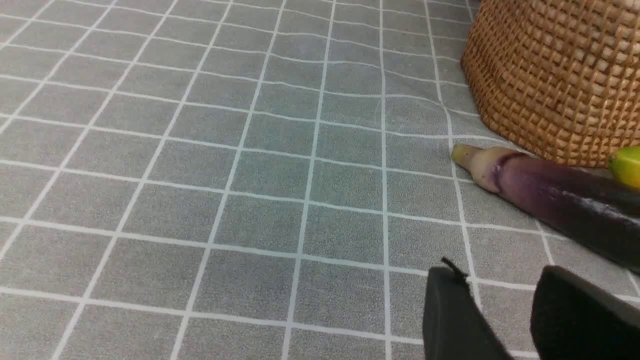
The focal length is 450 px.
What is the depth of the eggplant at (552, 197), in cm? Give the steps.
Real span ≈ 3.4 cm
Opposite edges: (541, 220), (567, 167)
Apparent span = √((567 − 541)² + (220 − 167)²) = 59 px
Distance from the camera = focal length × real span ÷ apparent span = 450 × 3.4 ÷ 59 = 25.9 cm
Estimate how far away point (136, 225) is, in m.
0.23
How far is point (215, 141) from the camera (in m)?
0.29
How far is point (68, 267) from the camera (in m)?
0.21
